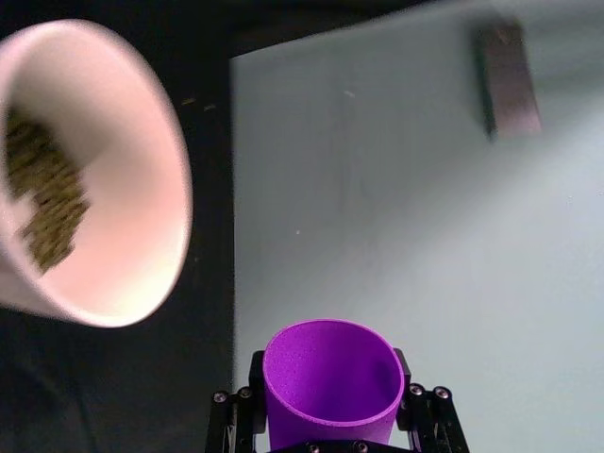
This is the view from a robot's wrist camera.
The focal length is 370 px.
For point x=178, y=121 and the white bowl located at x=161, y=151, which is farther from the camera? point x=178, y=121
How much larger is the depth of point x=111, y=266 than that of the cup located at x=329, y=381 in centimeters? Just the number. 4.8
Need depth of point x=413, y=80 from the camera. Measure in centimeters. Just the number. 84.7
